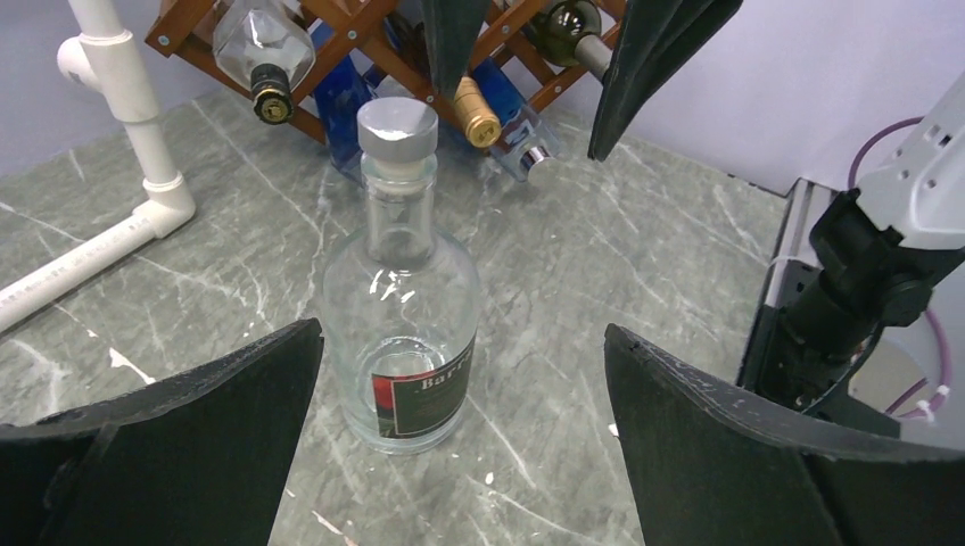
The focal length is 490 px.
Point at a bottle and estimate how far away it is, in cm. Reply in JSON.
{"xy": [399, 278], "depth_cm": 24.8}
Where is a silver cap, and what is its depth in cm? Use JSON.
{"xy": [396, 118], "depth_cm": 19.9}
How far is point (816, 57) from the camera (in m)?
0.572
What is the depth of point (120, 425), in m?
0.070
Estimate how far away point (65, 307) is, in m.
0.400
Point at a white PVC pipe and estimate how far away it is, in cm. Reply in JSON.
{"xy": [44, 284], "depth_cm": 38.5}
